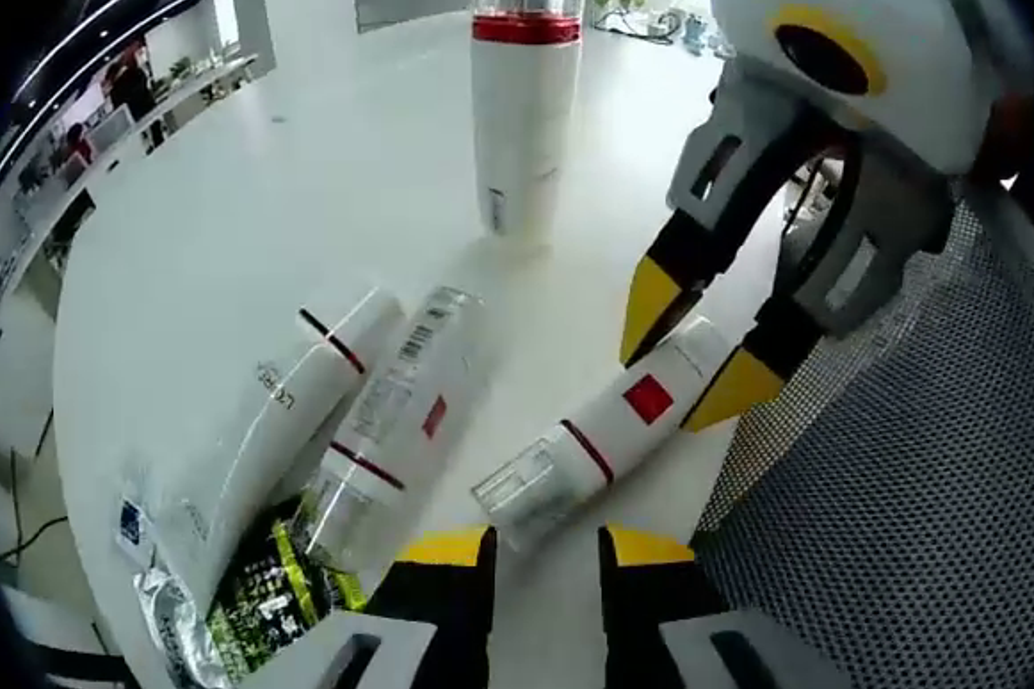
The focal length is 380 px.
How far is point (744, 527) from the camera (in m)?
0.134
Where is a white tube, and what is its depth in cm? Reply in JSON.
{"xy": [577, 460], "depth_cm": 12.1}
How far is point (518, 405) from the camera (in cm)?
16.0
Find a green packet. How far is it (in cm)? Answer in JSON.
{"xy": [276, 593], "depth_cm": 10.3}
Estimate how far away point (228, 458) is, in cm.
11.4
